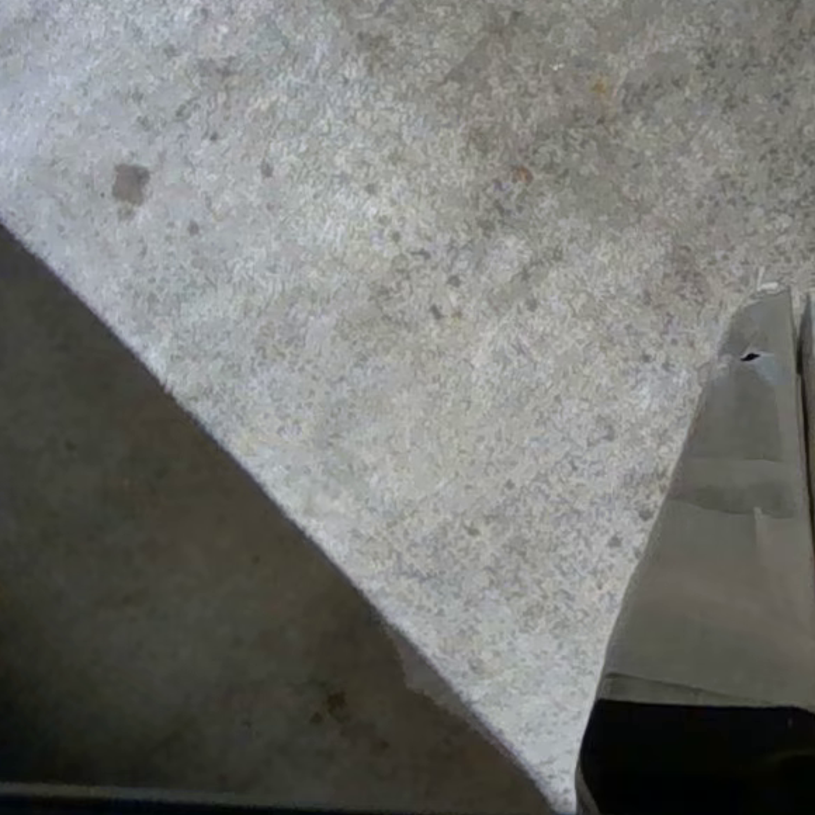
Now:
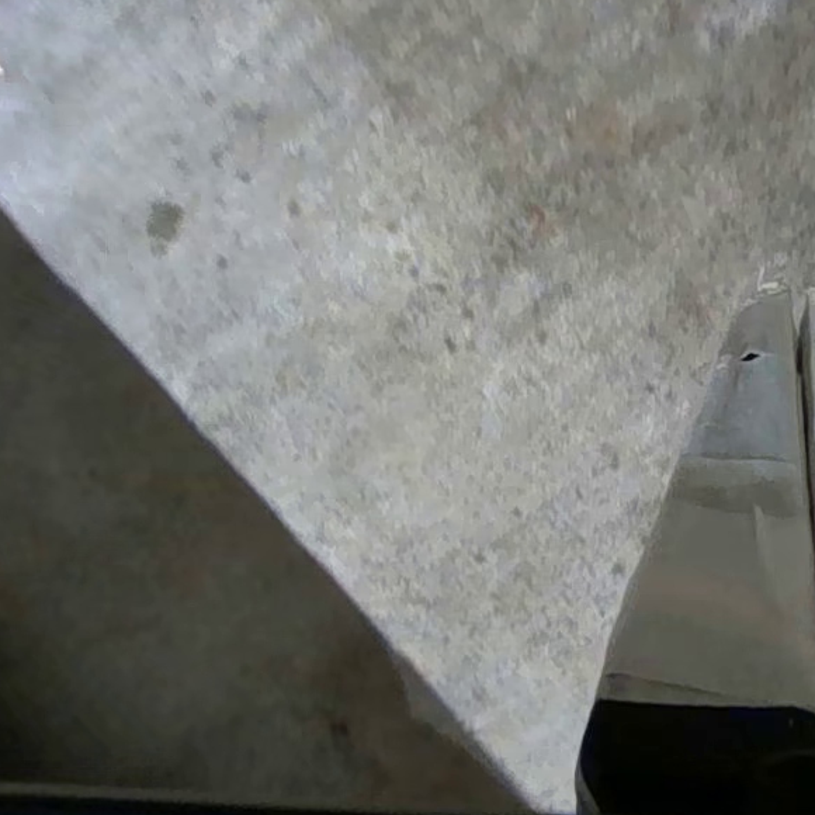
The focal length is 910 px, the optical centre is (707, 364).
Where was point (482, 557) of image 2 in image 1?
[475, 530]
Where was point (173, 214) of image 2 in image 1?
[139, 176]
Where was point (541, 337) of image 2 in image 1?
[531, 305]
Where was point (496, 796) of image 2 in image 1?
[495, 764]
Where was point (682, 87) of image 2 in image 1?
[677, 38]
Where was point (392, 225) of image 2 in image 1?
[371, 188]
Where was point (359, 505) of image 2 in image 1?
[346, 478]
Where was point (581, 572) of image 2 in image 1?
[576, 545]
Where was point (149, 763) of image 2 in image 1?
[145, 733]
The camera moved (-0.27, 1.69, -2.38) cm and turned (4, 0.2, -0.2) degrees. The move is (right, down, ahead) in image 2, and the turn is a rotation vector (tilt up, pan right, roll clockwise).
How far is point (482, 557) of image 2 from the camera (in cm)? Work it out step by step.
Same point in image 1: (475, 530)
Lens distortion: small
Corrected for the turn = (475, 530) rotated by (-4, -0.2, 0.2) degrees = (467, 596)
Shift in y = 596 − 557 = 39 px
Pixels from centre = 596 − 364 = 232 px
Depth = (focal length × move down − pixels from centre × move ahead) / shift = (910 × 1.69 − 232 × (-2.38)) / 39 = (1537.9 − (-552.16)) / 39 = 2090.06 / 39 = 53.6 cm
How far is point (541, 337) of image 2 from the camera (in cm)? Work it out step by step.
Same point in image 1: (531, 305)
Lens distortion: small
Corrected for the turn = (531, 305) rotated by (-4, -0.2, 0.2) degrees = (528, 368)
Shift in y = 368 − 337 = 31 px
Pixels from centre = 368 − 364 = 4 px
Depth = (focal length × move down − pixels from centre × move ahead) / shift = (910 × 1.69 − 4 × (-2.38)) / 31 = (1537.9 − (-9.52)) / 31 = 1547.42 / 31 = 49.9 cm
